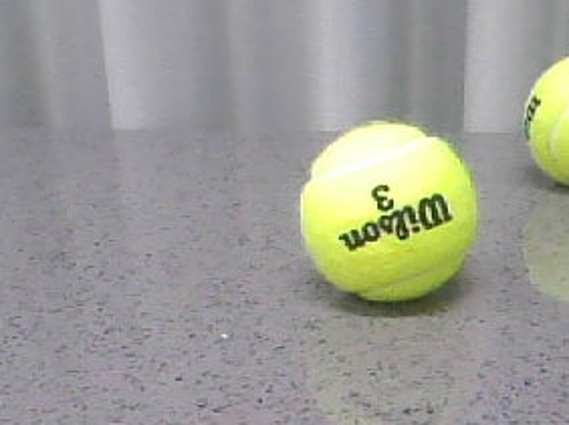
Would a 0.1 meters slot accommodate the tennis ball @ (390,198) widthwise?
Yep.

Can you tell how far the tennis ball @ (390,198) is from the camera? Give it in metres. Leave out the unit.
0.358

